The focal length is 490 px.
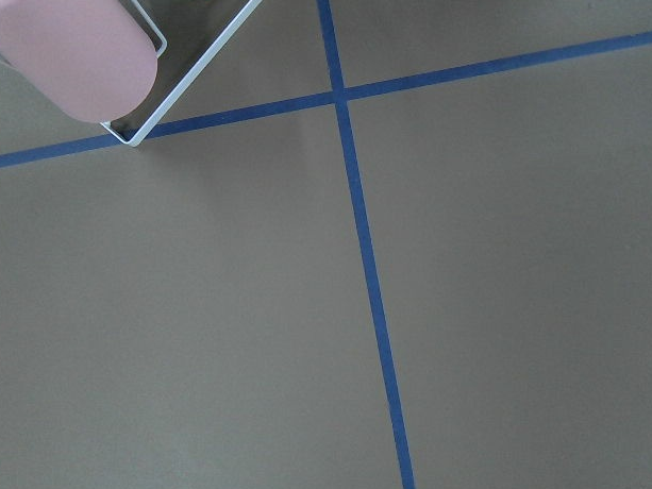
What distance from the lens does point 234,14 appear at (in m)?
0.392

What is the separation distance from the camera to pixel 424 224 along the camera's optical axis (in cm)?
39.5

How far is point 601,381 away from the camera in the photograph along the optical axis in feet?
1.298

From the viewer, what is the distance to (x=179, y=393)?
1.326 feet

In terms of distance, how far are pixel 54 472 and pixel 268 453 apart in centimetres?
18.0

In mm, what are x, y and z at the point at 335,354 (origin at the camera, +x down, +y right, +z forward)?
(89, 8, 400)

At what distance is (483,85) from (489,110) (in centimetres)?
2.0

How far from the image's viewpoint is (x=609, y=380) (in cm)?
39.5

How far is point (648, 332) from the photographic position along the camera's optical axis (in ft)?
1.290

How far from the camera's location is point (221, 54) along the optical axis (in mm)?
395

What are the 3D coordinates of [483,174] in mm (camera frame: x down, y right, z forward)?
(-55, 125, 393)

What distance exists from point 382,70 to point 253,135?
11.4 centimetres

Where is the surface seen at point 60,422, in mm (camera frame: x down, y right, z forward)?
(148, -221, 407)

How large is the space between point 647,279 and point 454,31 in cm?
24.8

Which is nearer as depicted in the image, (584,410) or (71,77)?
(71,77)

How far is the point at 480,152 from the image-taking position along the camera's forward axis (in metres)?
0.392

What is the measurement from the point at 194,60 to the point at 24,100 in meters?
0.142

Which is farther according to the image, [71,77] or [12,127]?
[12,127]

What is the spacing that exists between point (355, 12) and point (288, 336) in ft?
0.864

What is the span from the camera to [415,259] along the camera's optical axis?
1.300 feet
